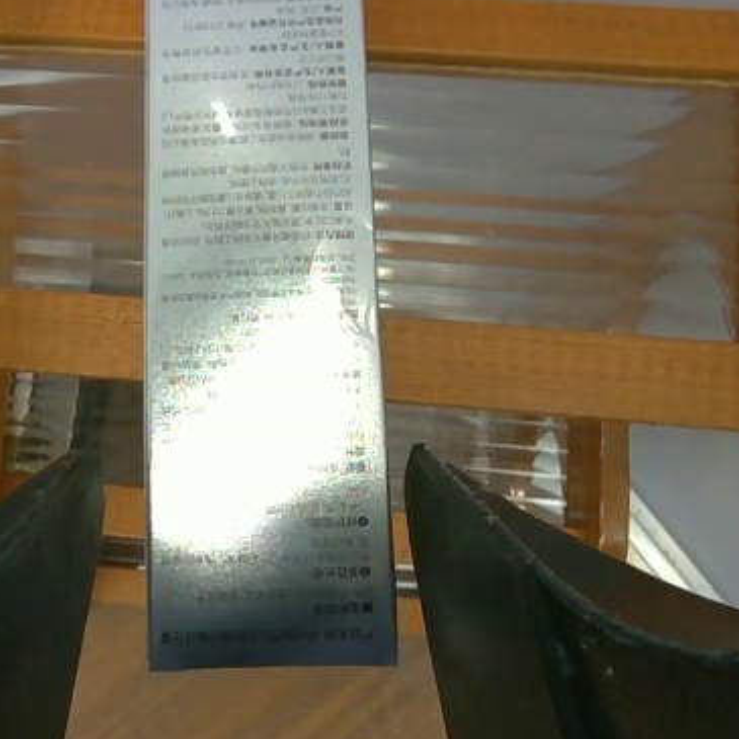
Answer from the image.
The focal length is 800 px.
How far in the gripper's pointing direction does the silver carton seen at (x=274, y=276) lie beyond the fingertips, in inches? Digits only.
1.1
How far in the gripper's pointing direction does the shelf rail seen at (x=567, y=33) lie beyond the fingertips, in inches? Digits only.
4.3
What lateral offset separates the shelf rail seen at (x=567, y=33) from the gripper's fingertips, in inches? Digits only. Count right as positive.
+3.1
